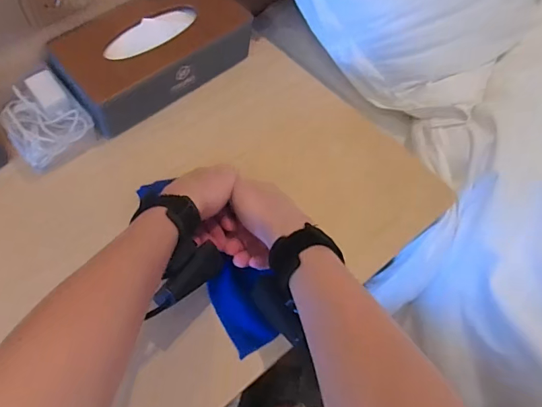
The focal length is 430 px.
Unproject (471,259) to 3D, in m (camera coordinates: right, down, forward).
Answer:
(0.234, 0.067, 0.585)

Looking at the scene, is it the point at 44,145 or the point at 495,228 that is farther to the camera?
the point at 495,228

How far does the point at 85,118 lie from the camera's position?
47.9cm

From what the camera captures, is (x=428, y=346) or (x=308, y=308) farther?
(x=428, y=346)

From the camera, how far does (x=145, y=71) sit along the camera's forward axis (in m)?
0.51

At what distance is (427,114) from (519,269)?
0.713 ft

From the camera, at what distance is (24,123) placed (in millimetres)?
479

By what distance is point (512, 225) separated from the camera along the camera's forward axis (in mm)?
572

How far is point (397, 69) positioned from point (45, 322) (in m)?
0.56

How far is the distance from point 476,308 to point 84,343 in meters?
0.52

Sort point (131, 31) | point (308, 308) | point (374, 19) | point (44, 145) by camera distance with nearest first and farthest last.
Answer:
point (308, 308)
point (44, 145)
point (131, 31)
point (374, 19)

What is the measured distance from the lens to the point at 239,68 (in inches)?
23.29

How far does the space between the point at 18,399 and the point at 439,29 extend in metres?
0.62

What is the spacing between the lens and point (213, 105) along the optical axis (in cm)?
57.0

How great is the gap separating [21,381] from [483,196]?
53.7 centimetres

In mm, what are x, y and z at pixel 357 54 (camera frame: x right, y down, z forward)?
(111, -205, 614)

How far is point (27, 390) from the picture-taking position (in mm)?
182

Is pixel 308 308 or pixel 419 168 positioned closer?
pixel 308 308

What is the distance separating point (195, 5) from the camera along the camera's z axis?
554 millimetres

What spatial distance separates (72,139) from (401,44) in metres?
0.44

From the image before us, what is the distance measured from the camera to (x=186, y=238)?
14.37 inches

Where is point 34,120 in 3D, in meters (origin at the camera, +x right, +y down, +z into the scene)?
(-0.293, -0.103, 0.483)

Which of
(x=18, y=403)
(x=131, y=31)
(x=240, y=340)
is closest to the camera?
(x=18, y=403)
